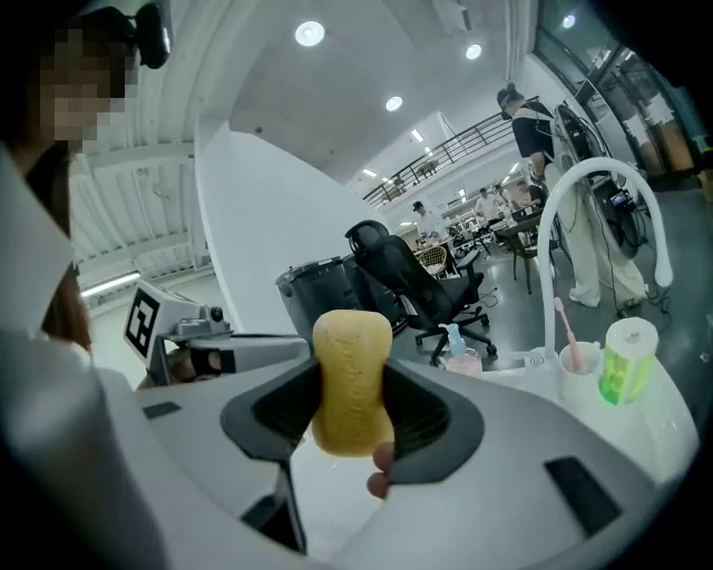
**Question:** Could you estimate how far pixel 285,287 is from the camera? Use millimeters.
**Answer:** 1218

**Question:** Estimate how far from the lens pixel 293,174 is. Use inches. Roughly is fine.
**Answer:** 89

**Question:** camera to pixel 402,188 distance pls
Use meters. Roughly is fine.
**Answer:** 5.48

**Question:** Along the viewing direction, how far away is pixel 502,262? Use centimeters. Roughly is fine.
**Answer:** 233

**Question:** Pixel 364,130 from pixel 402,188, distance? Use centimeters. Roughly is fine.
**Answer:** 237

